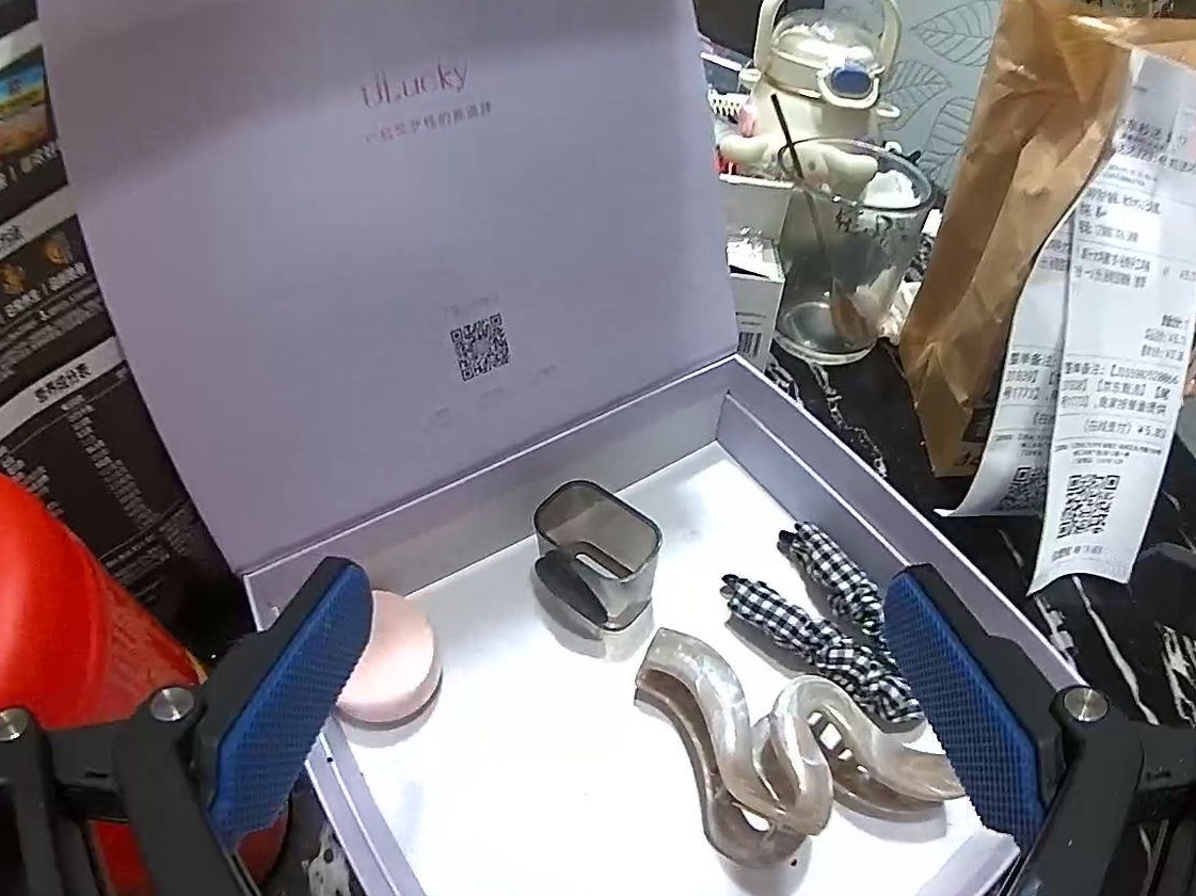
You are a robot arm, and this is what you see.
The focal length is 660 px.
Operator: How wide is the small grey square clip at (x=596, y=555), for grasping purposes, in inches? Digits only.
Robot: 1.7
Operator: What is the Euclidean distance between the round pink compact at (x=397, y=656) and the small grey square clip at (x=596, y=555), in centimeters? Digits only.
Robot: 8.2
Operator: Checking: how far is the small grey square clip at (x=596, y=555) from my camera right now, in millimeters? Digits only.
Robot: 223
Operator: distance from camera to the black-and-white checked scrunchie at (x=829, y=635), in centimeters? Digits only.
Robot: 22.0
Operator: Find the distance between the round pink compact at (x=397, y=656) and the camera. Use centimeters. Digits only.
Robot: 21.0
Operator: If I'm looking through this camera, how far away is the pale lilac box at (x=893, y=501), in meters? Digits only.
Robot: 0.231
